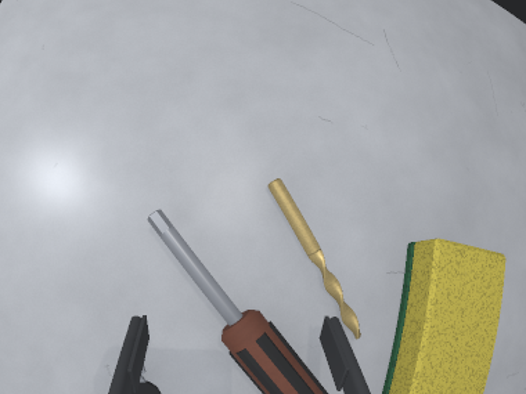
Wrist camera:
Operator: Left or right: which way must the jaws travel to line up with the drill bit near (313, 252)?
Robot: Right
Operator: Align with pixel (53, 310): left or right?
Robot: Left
Operator: Please report the up or down distance, in the wrist camera image, between the gripper's pointing line and the drill bit near (313, 252).
Robot: Up 0.9 inches
